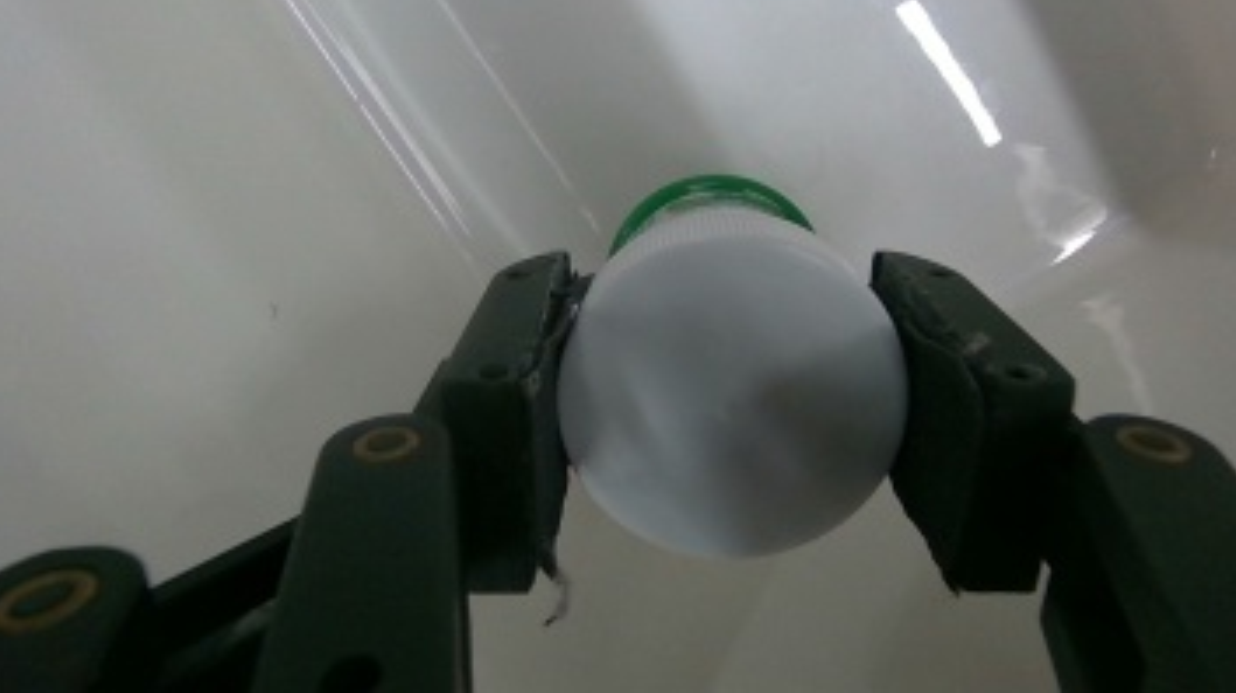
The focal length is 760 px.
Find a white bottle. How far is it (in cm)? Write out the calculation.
Position in the image: (726, 393)
Endpoints: (603, 266), (856, 508)
Apparent span = sqrt((856 - 603)^2 + (508 - 266)^2) = 350 px
Physical span: about 3.9 cm
Depth = focal length * physical span / apparent span = 760 * 3.9 / 350 = 8.5 cm
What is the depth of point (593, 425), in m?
0.086
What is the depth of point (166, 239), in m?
0.115
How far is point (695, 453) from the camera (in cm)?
8.5
